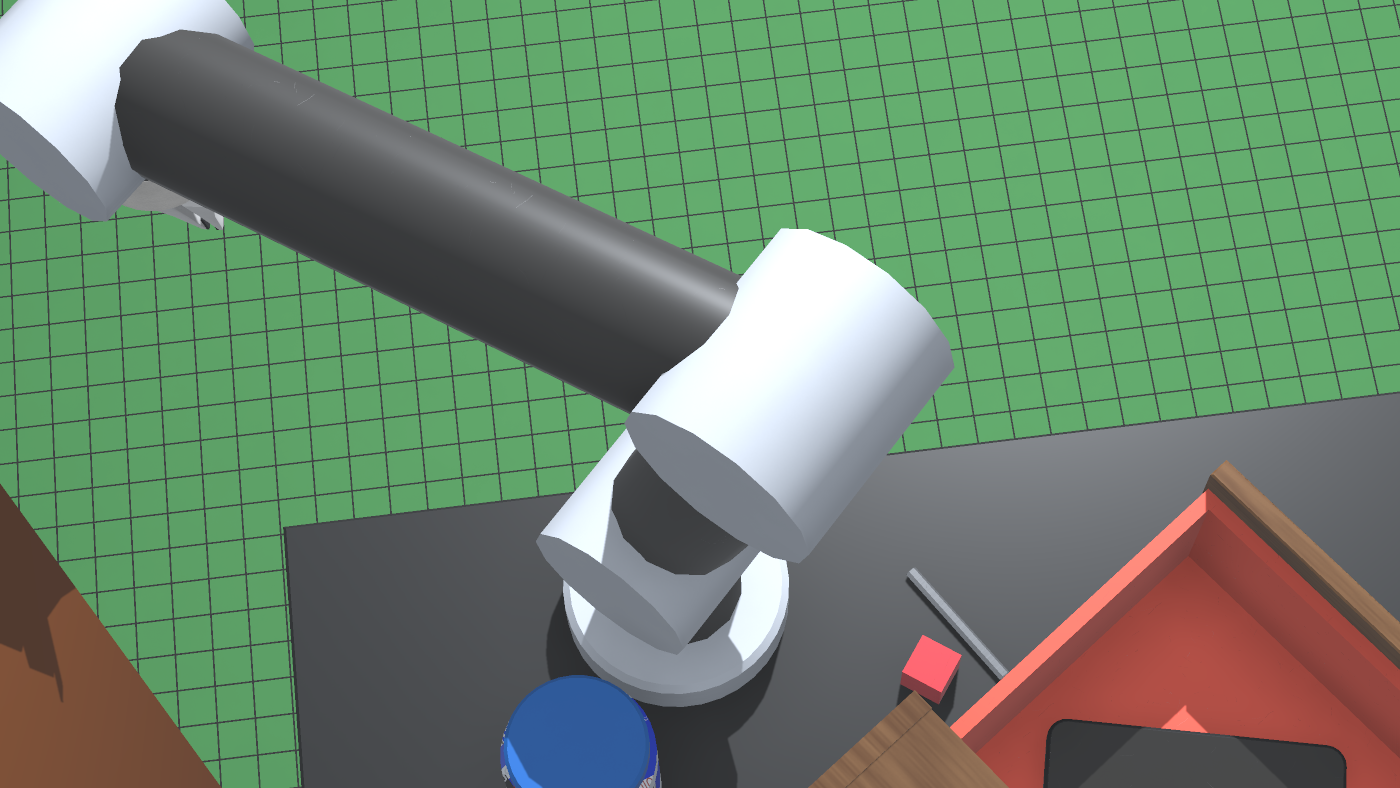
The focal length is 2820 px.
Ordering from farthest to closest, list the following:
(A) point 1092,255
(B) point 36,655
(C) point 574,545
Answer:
(A) point 1092,255, (B) point 36,655, (C) point 574,545

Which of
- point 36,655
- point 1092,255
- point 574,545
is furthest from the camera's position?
point 1092,255

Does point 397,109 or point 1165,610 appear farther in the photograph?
point 397,109

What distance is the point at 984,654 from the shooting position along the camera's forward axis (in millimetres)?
1613

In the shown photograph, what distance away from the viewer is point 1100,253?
2595 millimetres

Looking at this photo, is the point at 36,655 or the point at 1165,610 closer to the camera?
the point at 1165,610

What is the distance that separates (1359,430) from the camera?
5.467 feet

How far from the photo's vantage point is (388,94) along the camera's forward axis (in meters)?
2.67

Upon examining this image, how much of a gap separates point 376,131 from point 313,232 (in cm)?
5.3

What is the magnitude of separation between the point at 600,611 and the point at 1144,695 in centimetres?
29.5

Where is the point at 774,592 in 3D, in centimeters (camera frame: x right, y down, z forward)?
(4.2, 11.3, 159.9)

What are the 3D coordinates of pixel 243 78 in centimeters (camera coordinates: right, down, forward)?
(-20.7, -14.3, 127.6)

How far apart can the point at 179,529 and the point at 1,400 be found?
21.2 centimetres

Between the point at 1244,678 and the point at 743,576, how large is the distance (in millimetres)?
292

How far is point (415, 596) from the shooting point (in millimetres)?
1639

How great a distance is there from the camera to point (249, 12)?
2.71 m

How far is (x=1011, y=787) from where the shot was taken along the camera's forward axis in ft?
4.80

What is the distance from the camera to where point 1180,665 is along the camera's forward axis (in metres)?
1.49

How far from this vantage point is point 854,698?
63.44 inches

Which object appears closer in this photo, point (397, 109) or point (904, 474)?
point (904, 474)

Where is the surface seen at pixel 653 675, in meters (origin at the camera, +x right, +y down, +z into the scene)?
(-0.026, 0.158, 1.582)

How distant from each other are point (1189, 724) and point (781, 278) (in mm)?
423

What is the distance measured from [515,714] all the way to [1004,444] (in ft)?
1.16
